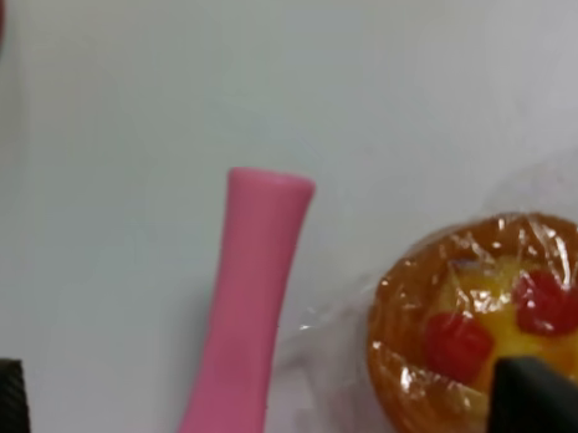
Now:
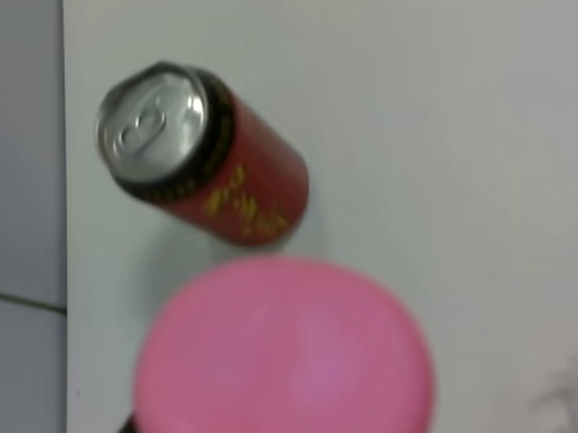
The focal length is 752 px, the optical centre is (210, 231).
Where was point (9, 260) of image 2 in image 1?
out of view
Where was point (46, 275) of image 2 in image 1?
out of view
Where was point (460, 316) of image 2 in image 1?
[189, 182]
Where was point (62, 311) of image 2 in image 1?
out of view
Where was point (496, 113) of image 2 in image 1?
out of view
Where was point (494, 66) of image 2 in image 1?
out of view
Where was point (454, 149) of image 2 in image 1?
out of view
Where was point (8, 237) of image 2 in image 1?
out of view
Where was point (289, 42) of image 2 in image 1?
out of view
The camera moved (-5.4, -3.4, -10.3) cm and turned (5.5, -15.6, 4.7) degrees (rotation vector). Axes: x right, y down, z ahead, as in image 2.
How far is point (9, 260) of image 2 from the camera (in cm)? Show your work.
In image 1: out of view, so can't triangulate
Depth ≈ 42.3 cm
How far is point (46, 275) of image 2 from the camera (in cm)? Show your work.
In image 1: out of view, so can't triangulate
Depth ≈ 44.5 cm
